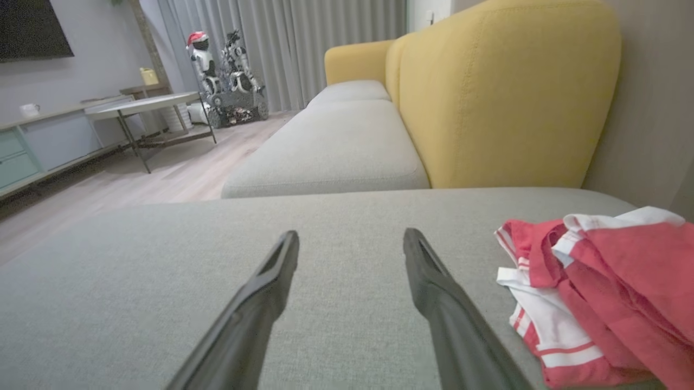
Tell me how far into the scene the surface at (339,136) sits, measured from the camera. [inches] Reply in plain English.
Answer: From the viewpoint of this photo, the surface at (339,136) is 34.1 in away.
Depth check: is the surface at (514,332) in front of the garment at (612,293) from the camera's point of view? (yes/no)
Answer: no
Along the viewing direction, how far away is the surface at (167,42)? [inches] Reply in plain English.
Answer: From the lens, the surface at (167,42) is about 126.6 in away.
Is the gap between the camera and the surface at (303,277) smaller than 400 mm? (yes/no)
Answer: yes
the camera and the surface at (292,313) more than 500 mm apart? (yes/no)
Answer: no
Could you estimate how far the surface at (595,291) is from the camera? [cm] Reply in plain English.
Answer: The surface at (595,291) is at a depth of 19.7 cm.
